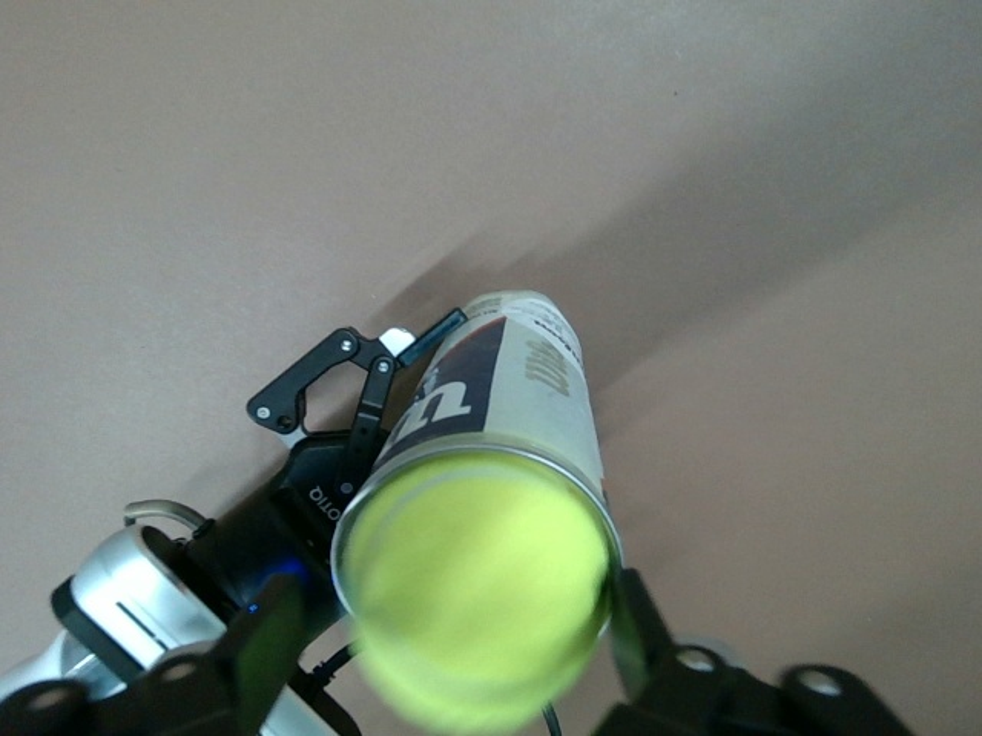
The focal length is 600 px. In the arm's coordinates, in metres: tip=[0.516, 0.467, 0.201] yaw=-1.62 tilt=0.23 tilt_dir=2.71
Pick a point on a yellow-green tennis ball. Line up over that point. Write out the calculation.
Yellow-green tennis ball: at (476, 566)
Spot straight below the gripper: (455, 586)
Gap right in the picture: about 0.008 m
Gap up in the picture: about 0.023 m
Picture right, in the arm's axes = (cos(yaw), sin(yaw)) = (cos(-1.62), sin(-1.62)) = (-0.049, -0.999)
Picture up, in the arm's axes = (-sin(yaw), cos(yaw)) = (0.999, -0.049)
Move = gap right * picture right + gap up * picture up = 0.008 * (-0.049, -0.999) + 0.023 * (0.999, -0.049) = (0.023, -0.009) m
Target = tip + move = (0.516, 0.467) + (0.023, -0.009) = (0.539, 0.458) m
Length of the move = sqrt(0.023^2 + (-0.009)^2) = 0.025 m
Lined up before the move (within 0.02 m)? 0.025 >= 0.02, so no
